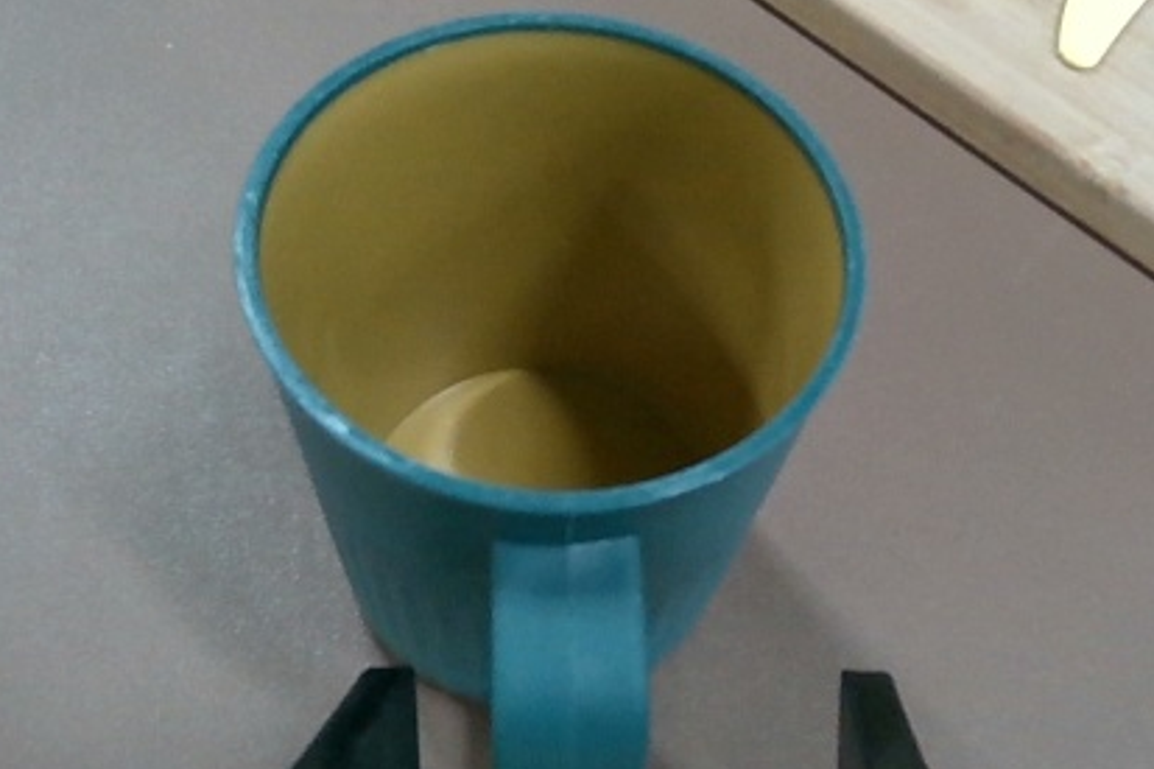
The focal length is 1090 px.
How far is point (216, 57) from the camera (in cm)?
28.3
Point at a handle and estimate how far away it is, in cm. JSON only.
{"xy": [568, 616], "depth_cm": 12.1}
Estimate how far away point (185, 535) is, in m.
0.209
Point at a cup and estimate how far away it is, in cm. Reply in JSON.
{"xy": [551, 255], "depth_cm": 20.0}
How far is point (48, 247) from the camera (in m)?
0.242
